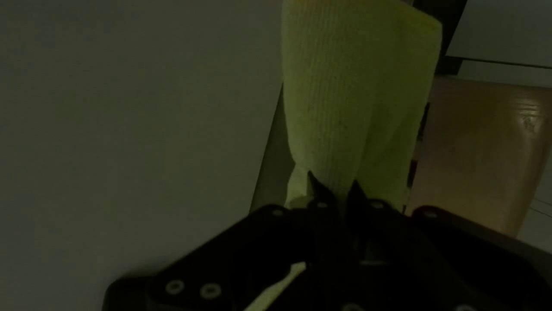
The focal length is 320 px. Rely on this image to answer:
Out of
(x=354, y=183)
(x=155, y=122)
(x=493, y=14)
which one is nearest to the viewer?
(x=354, y=183)

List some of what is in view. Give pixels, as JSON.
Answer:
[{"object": "yellow cloth", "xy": [349, 97]}]

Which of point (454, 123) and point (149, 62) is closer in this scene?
point (149, 62)

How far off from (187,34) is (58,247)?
0.172m

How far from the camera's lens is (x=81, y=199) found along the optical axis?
217 mm

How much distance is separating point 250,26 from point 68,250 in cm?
20.7

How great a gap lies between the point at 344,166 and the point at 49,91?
17.5cm

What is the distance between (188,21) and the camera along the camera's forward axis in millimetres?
211

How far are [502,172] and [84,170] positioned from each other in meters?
0.357

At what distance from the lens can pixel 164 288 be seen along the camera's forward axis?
8.3cm

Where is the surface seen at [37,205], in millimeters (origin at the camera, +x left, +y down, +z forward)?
(155, 31, 205)

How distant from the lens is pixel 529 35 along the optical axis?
125.0 centimetres

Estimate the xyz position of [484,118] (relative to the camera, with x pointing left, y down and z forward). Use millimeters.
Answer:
(-200, -38, 304)

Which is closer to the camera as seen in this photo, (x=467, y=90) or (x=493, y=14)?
(x=467, y=90)

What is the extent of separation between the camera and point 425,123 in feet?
1.127

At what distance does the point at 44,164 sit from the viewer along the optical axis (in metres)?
0.198

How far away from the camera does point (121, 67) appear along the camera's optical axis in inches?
7.91

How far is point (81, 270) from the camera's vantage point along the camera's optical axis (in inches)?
9.21
